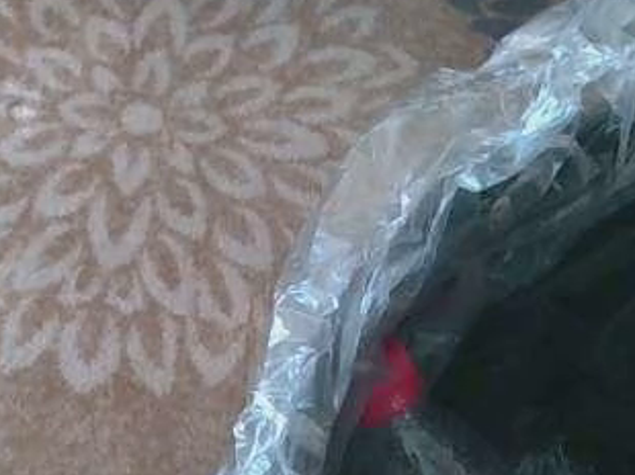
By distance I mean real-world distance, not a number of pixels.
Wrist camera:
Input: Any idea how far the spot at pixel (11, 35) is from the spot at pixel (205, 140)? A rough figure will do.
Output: Around 182 millimeters
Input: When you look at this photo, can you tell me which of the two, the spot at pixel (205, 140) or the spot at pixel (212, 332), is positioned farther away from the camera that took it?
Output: The spot at pixel (205, 140)
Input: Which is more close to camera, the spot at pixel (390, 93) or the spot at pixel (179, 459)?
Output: The spot at pixel (179, 459)
